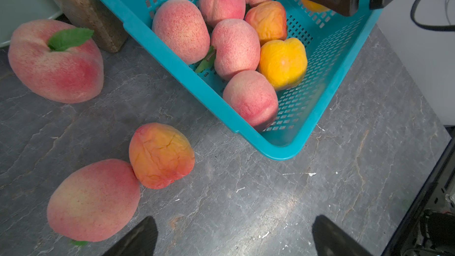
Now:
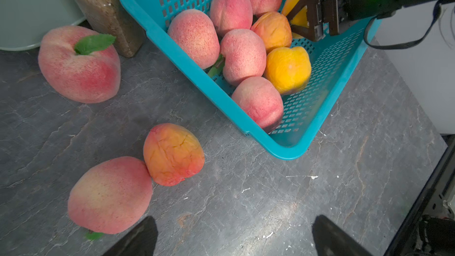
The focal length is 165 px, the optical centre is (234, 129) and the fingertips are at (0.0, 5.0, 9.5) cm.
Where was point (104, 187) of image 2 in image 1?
[84, 194]
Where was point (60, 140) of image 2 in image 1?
[42, 143]
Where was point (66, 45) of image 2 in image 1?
[39, 40]
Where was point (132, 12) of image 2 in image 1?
[107, 3]
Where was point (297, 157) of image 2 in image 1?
[291, 156]
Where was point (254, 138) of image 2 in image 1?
[245, 137]
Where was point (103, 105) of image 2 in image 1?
[88, 105]
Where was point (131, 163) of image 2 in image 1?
[115, 167]
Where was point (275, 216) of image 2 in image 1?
[271, 216]
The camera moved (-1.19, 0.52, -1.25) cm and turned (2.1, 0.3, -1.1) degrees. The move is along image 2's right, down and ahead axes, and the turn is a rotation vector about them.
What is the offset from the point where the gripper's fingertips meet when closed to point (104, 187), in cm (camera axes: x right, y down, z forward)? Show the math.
Same point in image 1: (84, 194)
Lens distortion: small
Corrected for the turn = (84, 194) rotated by (-2.1, -0.3, 1.1) degrees = (79, 198)
Shift in x = 79 - 104 = -25 px
Pixels from centre = 79 - 234 = -155 px
Depth = (focal length * move right - pixels from centre * move ahead) / shift = (165 * (-1.19) - (-155) * (-1.25)) / (-25) = (-196.35 - 193.75) / (-25) = -390.1 / (-25) = 15.6 cm
Right of the camera ~ -12.3 cm
Down from the camera ~ 5.2 cm
Offset = (right, down, depth) - fingertips = (-12.3, 5.2, 15.6) - (0.0, 5.0, 9.5) = (-12.3, 0.2, 6.1) cm
If I closed now, would that point be between the fingertips? no
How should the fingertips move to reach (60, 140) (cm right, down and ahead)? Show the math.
Same point in image 1: (42, 143)
Lens distortion: small
Corrected for the turn = (42, 143) rotated by (-2.1, -0.3, 1.1) degrees = (39, 145)
Shift in x = 39 - 60 = -21 px
Pixels from centre = 39 - 234 = -195 px
Depth = (focal length * move right - pixels from centre * move ahead) / shift = (165 * (-1.19) - (-195) * (-1.25)) / (-21) = (-196.35 - 243.75) / (-21) = -440.1 / (-21) = 21.0 cm
Right of the camera = (x - centre x) * depth / focal length = (60 - 234) * 21.0 / 165 = -22.1 cm
Down from the camera = (y - centre y) * depth / focal length = (140 - 129) * 21.0 / 165 = 1.4 cm
Offset = (right, down, depth) - fingertips = (-22.1, 1.4, 21.0) - (0.0, 5.0, 9.5) = (-22.1, -3.6, 11.5) cm
If I closed now, would that point be between the fingertips? no
